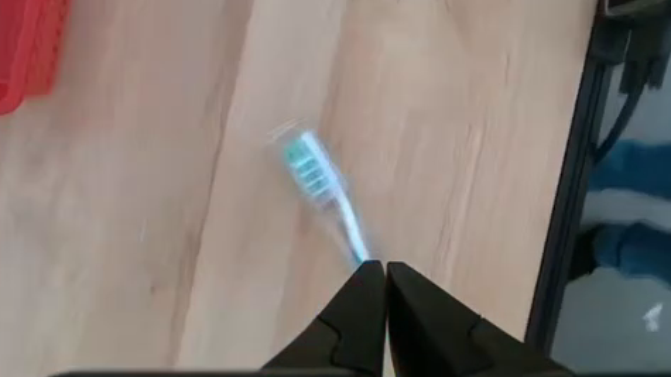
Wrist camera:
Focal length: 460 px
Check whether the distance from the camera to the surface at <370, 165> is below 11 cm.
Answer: No.
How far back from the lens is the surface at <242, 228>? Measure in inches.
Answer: Approximately 9.2 in.
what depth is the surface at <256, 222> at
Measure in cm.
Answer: Approximately 23.5 cm.
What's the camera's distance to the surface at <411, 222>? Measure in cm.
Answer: Approximately 25.5 cm.
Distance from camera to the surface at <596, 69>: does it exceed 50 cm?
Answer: No.
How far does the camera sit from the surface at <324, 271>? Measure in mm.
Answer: Approximately 244 mm.
